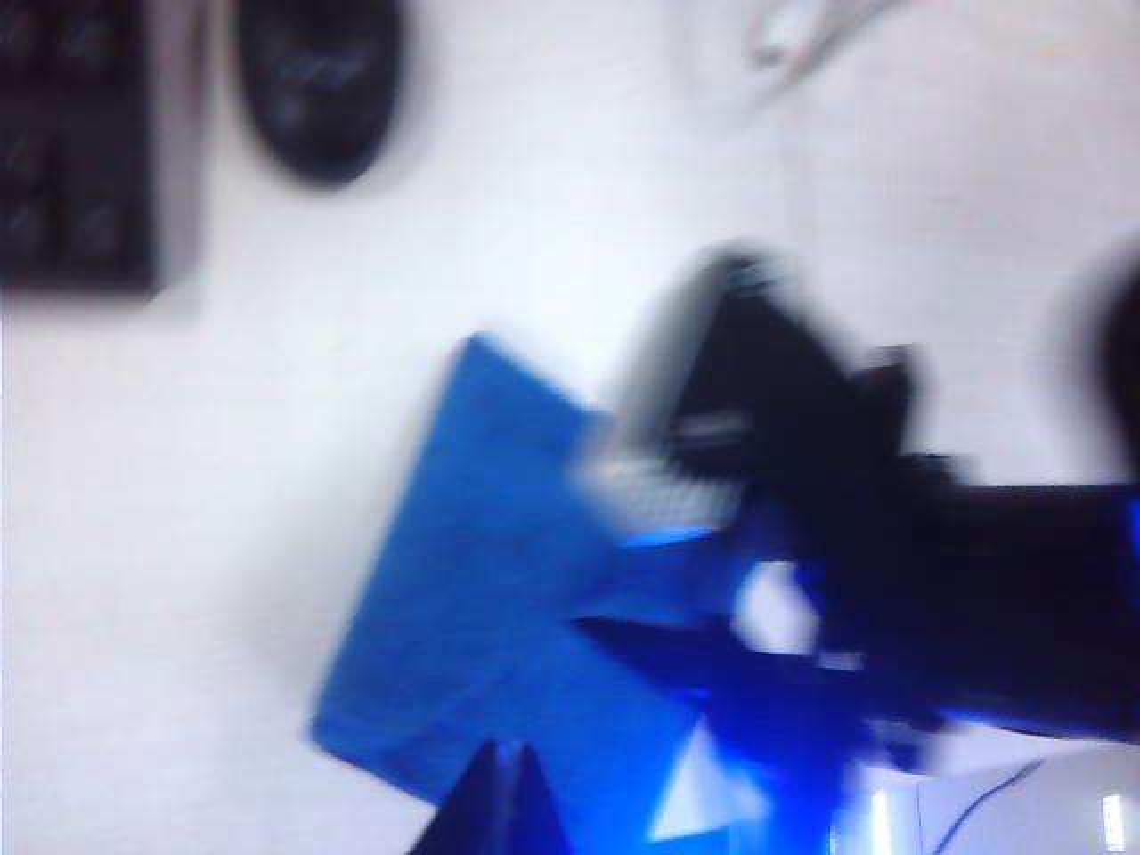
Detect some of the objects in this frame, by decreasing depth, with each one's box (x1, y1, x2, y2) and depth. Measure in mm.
1. black computer mouse: [235, 0, 404, 185]; 283 mm
2. blue cloth: [312, 338, 750, 855]; 280 mm
3. black keyboard: [0, 0, 201, 289]; 255 mm

